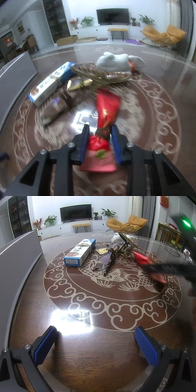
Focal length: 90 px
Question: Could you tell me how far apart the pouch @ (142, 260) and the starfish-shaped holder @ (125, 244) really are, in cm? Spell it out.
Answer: Eight centimetres

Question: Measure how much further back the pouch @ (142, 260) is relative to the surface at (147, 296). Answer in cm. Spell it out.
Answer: Four centimetres

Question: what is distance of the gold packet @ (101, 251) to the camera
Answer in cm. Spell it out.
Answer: Twenty-five centimetres

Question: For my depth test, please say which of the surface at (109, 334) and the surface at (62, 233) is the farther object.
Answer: The surface at (62, 233)

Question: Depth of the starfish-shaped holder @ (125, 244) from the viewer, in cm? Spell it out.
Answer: Twenty-two centimetres

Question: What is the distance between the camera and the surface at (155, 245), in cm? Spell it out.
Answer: Thirty-eight centimetres

